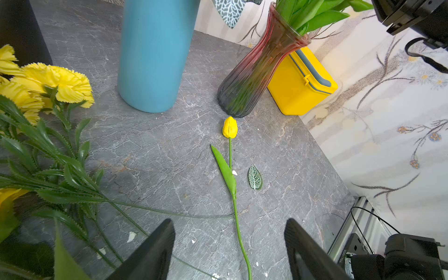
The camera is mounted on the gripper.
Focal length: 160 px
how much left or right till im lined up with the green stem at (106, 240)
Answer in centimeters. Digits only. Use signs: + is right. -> -13.6
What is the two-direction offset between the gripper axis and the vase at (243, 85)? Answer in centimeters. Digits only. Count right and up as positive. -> (3.5, 2.9)
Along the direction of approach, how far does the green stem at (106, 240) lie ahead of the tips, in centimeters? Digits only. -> 4.6
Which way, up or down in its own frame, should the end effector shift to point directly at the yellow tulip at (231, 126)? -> down
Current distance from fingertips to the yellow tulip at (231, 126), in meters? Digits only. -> 0.257
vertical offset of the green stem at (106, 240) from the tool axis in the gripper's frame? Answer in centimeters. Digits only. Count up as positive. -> -8.7
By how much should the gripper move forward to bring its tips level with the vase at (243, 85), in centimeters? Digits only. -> 29.4
